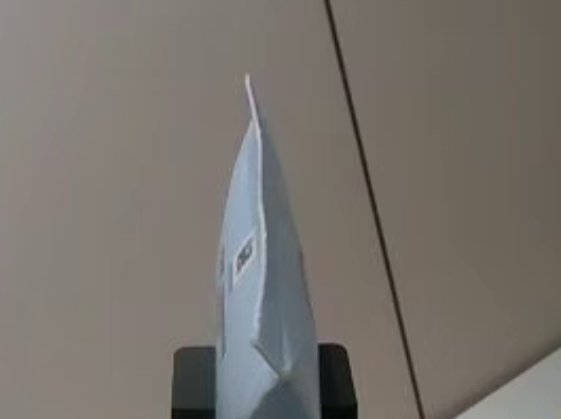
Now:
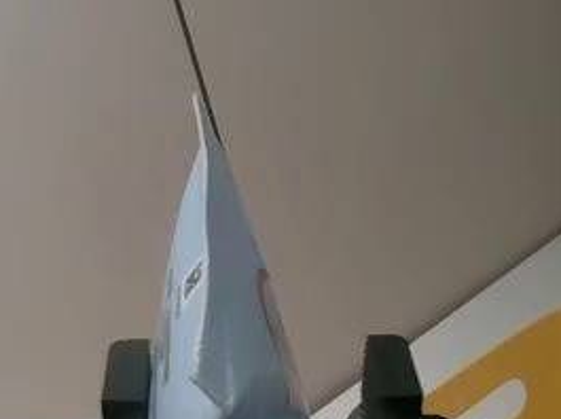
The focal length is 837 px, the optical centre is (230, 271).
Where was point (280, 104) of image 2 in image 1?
[424, 110]
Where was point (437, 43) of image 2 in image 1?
out of view
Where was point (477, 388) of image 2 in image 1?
out of view
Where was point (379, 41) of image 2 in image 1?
[527, 47]
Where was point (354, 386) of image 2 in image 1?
[483, 401]
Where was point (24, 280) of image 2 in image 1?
[168, 278]
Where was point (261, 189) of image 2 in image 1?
[401, 195]
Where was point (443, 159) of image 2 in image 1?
out of view
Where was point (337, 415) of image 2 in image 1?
out of view
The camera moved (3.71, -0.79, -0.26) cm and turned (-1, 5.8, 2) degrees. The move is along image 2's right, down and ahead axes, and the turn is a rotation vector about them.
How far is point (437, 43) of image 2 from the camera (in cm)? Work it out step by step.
Same point in image 1: out of view, so can't triangulate
Estimated depth ≈ 66.8 cm
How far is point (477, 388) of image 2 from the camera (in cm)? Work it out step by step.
Same point in image 1: out of view, so can't triangulate
Estimated depth ≈ 51.7 cm
